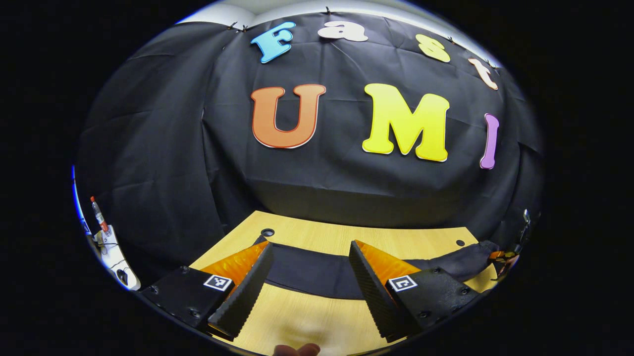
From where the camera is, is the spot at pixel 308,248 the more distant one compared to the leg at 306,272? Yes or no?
yes

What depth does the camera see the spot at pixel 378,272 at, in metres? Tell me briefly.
The distance between the lens and the spot at pixel 378,272 is 0.084 metres.

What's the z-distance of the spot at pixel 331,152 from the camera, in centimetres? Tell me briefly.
The spot at pixel 331,152 lies at roughly 54.4 centimetres from the camera.

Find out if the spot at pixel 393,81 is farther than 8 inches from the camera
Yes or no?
yes

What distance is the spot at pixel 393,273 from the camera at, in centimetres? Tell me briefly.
The spot at pixel 393,273 lies at roughly 7.9 centimetres from the camera.

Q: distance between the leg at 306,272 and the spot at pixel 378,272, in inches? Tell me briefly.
The estimated distance from the spot at pixel 378,272 to the leg at 306,272 is 13.5 inches.

